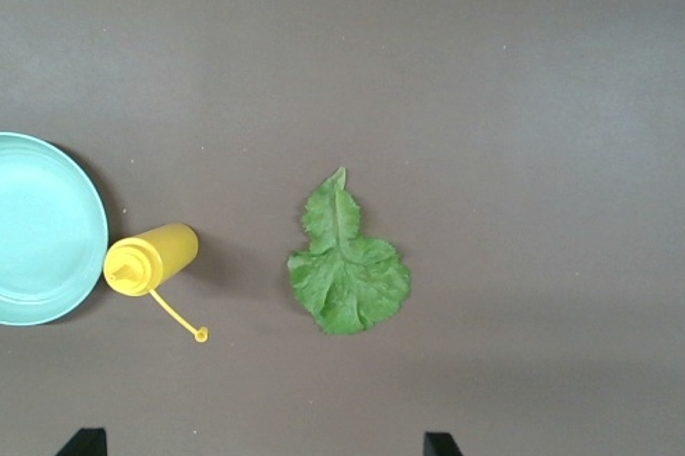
### To drag the yellow squeeze bottle located at x=142, y=260 toward the middle of the image, which side of it do you hold, right or left?
1) right 2) left
1) right

### If you're looking at the green lettuce leaf in the image and want to look at the yellow squeeze bottle located at x=142, y=260 next, which way do you shift your gaze, right or left?
1) left 2) right
1) left

